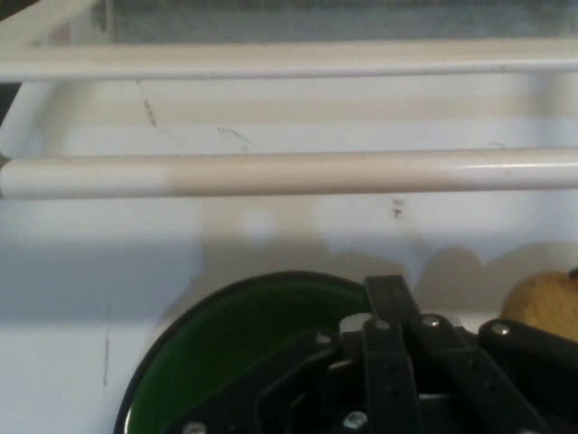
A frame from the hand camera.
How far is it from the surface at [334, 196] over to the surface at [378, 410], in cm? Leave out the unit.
27.0
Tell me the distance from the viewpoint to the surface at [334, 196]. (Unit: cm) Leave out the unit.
36.3
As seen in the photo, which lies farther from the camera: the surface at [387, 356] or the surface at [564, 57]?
surface at [564, 57]
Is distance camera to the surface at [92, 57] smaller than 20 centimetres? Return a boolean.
false
